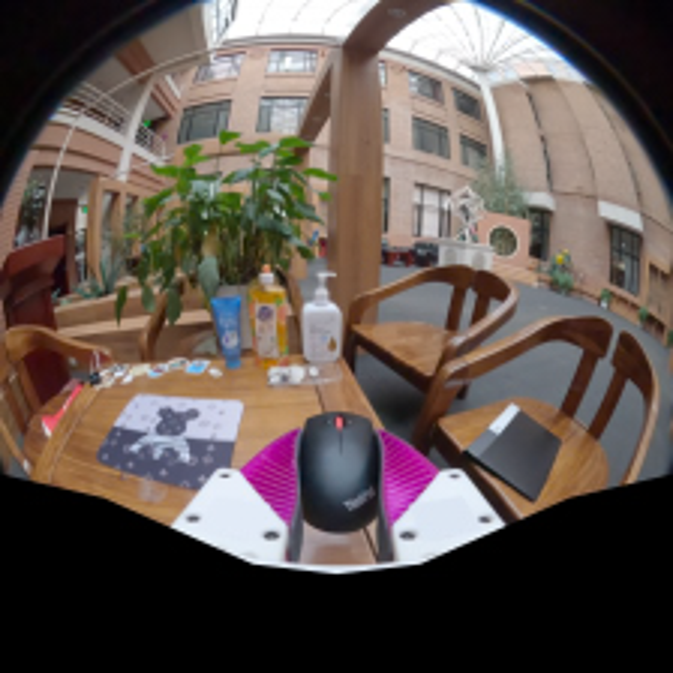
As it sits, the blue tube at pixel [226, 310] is 152 mm tall.
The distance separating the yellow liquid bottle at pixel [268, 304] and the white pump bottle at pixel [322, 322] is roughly 123 mm.
